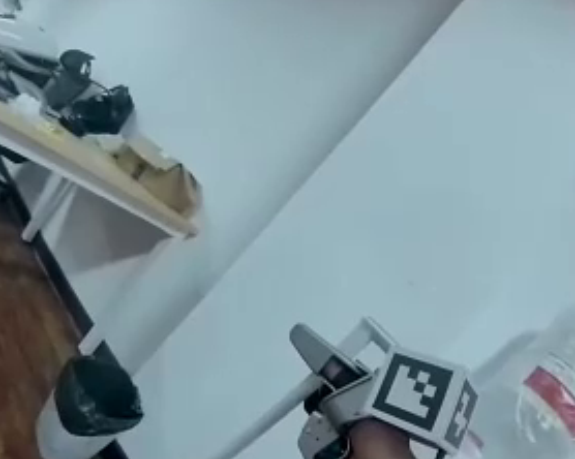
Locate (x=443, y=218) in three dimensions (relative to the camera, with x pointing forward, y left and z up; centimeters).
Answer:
(77.6, -37.9, 3.7)

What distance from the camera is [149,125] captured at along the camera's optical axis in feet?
4.84

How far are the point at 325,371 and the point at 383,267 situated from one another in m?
0.51

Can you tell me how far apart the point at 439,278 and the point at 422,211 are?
16.4 centimetres

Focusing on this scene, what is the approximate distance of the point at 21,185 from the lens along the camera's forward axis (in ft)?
5.54

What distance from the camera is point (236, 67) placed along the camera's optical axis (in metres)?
1.44

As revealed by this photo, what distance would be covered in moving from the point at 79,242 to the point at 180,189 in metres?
0.73

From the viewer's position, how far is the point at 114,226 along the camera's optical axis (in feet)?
4.33

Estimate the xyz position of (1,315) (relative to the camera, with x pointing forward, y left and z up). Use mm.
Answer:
(836, 1082, -284)

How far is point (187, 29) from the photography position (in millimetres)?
1652

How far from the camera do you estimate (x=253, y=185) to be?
1.20 m

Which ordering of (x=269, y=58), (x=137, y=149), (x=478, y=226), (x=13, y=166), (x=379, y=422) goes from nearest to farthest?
(x=379, y=422)
(x=478, y=226)
(x=137, y=149)
(x=269, y=58)
(x=13, y=166)

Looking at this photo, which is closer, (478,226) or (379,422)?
(379,422)

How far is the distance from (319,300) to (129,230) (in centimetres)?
95.0

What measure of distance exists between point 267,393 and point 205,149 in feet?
3.33

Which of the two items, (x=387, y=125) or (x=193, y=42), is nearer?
(x=387, y=125)

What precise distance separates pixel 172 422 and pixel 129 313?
1.921ft

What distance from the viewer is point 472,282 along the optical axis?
71.2 cm

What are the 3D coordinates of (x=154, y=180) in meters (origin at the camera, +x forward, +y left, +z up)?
(1.047, 0.457, 0.187)

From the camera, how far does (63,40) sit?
218.3 centimetres

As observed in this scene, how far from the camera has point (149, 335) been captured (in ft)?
3.58

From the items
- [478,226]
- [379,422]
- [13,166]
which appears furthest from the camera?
[13,166]

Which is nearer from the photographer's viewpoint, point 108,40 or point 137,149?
point 137,149
